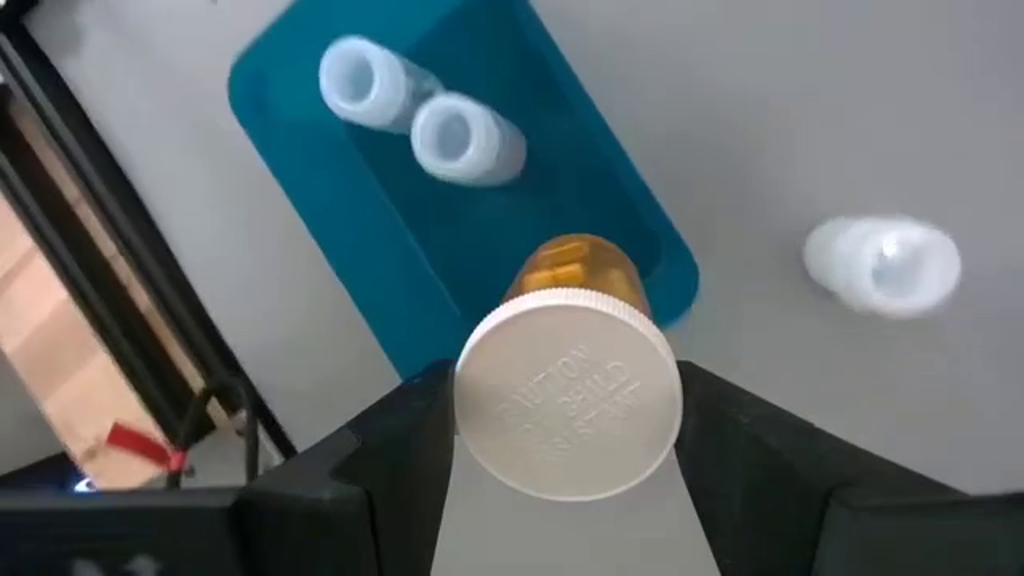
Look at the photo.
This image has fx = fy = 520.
Input: To guide a person at the camera from the white cap near x=567, y=373 to the bottle near x=375, y=87, do I say go left or right? Answer in JSON.
Output: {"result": "left"}
Input: If a push sent the white cap near x=567, y=373 sliding away from the bottle near x=375, y=87, which direction would it head from the camera's viewpoint, right or left? Answer in JSON.
Output: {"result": "right"}
Input: If a cord tied at the lens exactly reached the white cap near x=567, y=373, would it be too short for the bottle near x=375, y=87? Answer in JSON.
Output: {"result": "yes"}
Input: If someone denied that the white cap near x=567, y=373 is farther from the camera than the bottle near x=375, y=87, would they be right or wrong? Answer in JSON.
Output: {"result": "right"}
